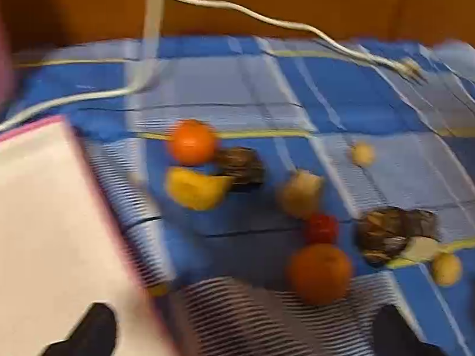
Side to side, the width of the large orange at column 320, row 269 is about 4.2 centimetres.
